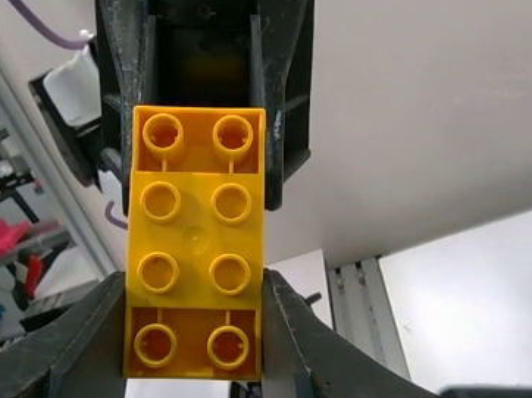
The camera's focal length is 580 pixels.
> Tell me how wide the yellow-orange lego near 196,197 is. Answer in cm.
I'd say 3.1 cm.
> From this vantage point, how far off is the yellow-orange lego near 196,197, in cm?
Roughly 13.4 cm from the viewpoint.
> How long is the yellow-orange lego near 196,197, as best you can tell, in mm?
I make the yellow-orange lego near 196,197 about 62 mm.
